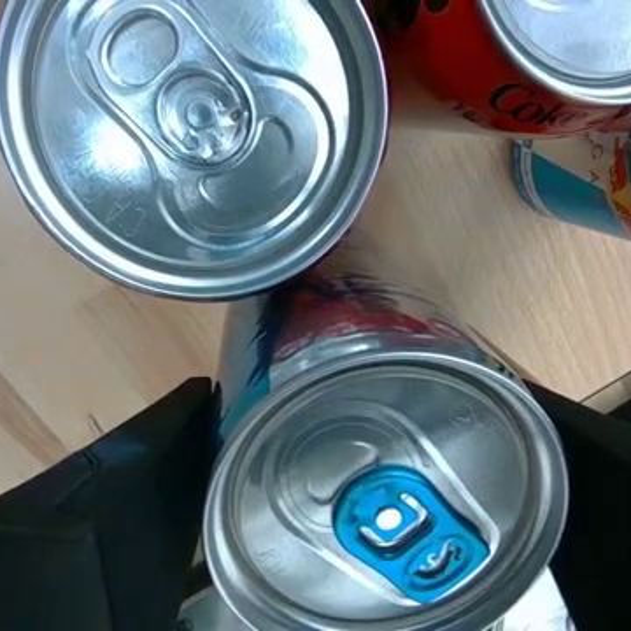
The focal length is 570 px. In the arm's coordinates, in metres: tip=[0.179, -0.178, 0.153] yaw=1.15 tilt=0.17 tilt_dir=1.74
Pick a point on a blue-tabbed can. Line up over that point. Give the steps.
Blue-tabbed can: pixel (379, 500)
Spot straight below the gripper: (375, 408)
Offset right in the image ≈ -0.007 m
Offset up in the image ≈ 0.001 m
Image right, in the arm's axes = (cos(yaw), sin(yaw)) = (cos(1.15), sin(1.15)) = (0.408, 0.913)
Image up, in the arm's axes = (-sin(yaw), cos(yaw)) = (-0.913, 0.408)
Move = offset right * image right + offset up * image up = -0.007 * (0.408, 0.913) + 0.001 * (-0.913, 0.408) = (-0.004, -0.006) m
Target = tip + move = (0.179, -0.178) + (-0.004, -0.006) = (0.175, -0.184) m
Length of the move = sqrt((-0.004)^2 + (-0.006)^2) = 0.007 m
Lined up before moving (within 0.02 m)? 0.007 < 0.02, so yes
